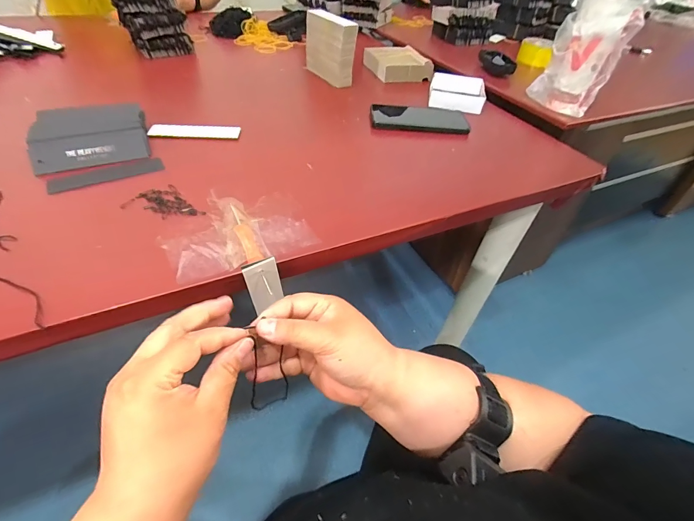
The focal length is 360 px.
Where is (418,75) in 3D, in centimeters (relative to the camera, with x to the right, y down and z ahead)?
(14.8, -38.0, 74.2)

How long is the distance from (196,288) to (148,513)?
0.585 feet

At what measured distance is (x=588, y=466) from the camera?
0.28 m

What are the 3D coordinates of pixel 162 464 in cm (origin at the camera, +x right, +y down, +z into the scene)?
(-10.3, 11.4, 20.1)

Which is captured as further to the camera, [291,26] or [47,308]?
[291,26]

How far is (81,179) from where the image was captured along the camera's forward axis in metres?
0.43

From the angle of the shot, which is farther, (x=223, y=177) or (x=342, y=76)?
(x=342, y=76)

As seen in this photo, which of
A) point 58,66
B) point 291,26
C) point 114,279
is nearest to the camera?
point 114,279

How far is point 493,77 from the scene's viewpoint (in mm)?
758

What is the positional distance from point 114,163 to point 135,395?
0.37m

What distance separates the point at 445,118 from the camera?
0.61m

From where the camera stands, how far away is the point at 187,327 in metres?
0.25

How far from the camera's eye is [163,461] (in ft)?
0.66

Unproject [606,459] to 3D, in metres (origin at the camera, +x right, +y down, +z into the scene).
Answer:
(0.198, 0.151, 0.274)

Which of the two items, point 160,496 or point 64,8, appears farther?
point 64,8

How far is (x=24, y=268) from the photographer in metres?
0.33

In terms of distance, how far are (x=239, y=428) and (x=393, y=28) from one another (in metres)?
1.17

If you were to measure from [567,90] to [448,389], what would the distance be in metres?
0.56

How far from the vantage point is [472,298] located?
777mm

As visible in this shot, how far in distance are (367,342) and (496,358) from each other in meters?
1.12

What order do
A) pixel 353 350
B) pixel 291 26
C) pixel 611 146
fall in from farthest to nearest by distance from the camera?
pixel 611 146, pixel 291 26, pixel 353 350

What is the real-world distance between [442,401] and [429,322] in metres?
0.97

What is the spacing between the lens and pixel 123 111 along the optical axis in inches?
19.88
